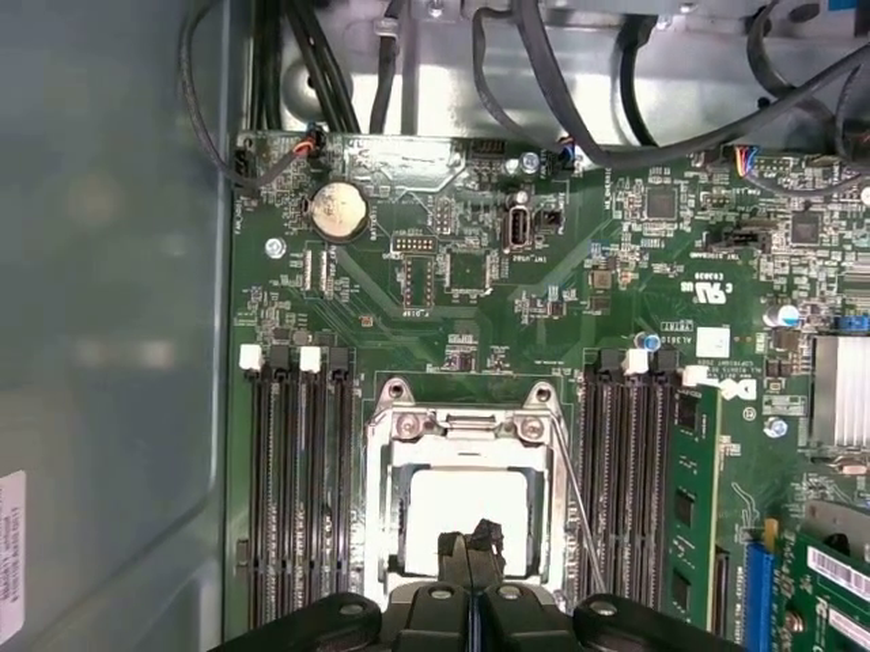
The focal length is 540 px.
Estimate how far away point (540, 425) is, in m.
0.20
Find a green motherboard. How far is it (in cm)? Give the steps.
Location: (476, 272)
Edges: (228, 384), (811, 398)
Apparent size = √((811 - 228)² + (398 - 384)²) = 583 px
Actual size ≈ 22.8 cm
Depth = focal length · actual size / apparent size = 540 · 22.8 / 583 = 21.1 cm
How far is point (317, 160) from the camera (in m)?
0.20
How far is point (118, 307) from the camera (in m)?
0.13
